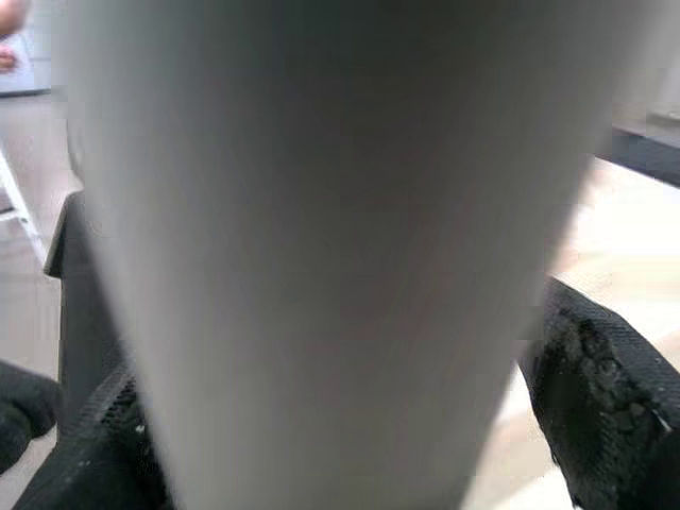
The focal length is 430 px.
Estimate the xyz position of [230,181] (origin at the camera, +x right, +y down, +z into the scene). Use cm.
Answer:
(-1.2, -0.8, 4.7)

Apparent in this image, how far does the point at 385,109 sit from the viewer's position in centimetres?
4.1

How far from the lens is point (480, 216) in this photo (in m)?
0.046

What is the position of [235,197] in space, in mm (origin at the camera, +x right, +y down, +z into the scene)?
(-11, -6, 47)

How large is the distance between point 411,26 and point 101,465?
0.064 metres

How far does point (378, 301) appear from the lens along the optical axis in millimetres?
51

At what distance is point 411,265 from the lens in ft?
0.156

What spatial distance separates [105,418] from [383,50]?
0.061 m

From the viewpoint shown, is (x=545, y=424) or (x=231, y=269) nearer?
(x=231, y=269)

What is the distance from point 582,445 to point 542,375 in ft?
0.040

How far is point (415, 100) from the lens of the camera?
0.040 meters

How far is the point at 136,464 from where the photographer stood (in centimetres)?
6.2

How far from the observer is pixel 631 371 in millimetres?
60

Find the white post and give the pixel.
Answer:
[320,244]

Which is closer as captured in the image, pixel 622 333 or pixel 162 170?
pixel 162 170

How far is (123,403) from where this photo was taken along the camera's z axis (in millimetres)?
64
